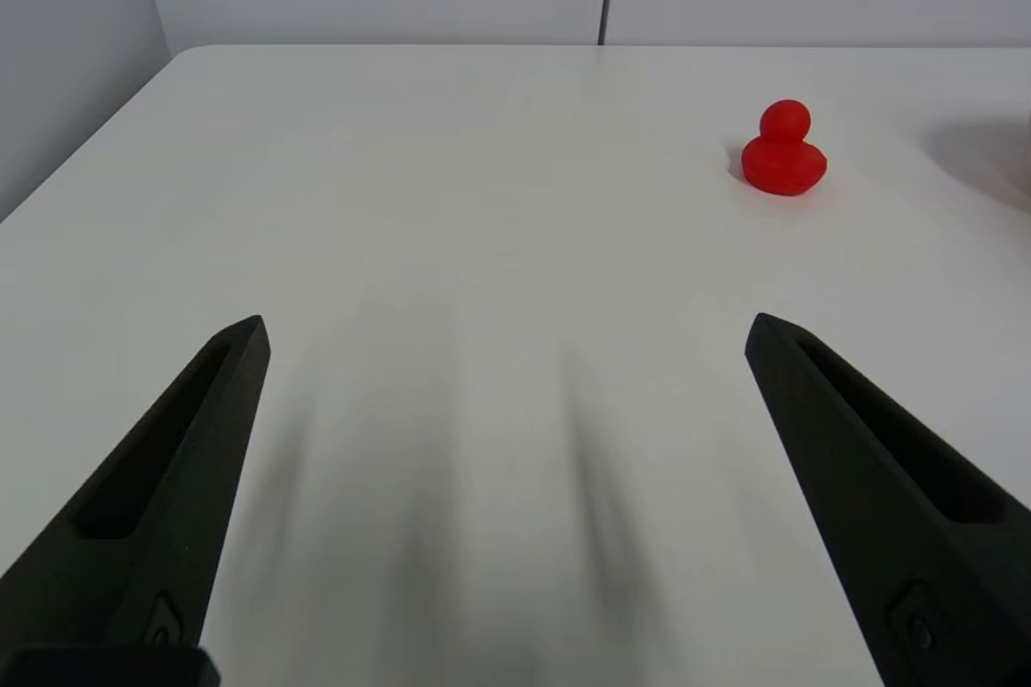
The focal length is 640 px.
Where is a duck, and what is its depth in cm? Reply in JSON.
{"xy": [782, 153], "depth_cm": 35.8}
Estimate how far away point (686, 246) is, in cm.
33.0
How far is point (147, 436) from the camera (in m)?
0.090
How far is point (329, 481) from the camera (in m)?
0.221
